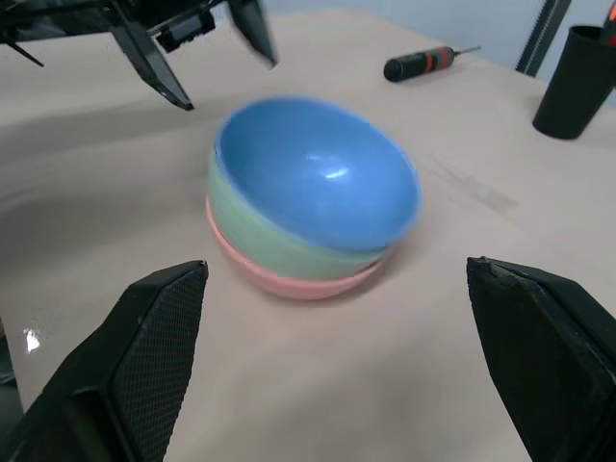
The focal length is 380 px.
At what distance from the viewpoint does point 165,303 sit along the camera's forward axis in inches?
2.91

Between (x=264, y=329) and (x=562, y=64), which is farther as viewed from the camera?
(x=562, y=64)

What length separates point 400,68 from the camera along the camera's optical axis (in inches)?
21.44

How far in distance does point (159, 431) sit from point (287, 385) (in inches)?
6.44

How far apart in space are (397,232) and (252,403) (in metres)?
0.131

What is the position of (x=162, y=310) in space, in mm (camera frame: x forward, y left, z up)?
(72, 27, -15)

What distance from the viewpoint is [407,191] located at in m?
0.270

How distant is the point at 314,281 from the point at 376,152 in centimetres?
12.4

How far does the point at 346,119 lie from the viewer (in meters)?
0.304

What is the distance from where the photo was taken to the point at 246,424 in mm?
203

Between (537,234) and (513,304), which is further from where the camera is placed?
(537,234)

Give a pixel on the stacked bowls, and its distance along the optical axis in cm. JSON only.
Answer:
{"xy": [318, 168], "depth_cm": 31.0}

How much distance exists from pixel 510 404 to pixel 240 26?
262mm

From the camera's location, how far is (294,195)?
0.301 metres

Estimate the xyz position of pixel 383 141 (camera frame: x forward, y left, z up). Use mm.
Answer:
(297, -63, 70)

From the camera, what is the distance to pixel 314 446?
0.200 meters

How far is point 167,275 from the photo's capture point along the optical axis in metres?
0.084

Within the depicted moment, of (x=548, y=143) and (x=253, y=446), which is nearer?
(x=253, y=446)
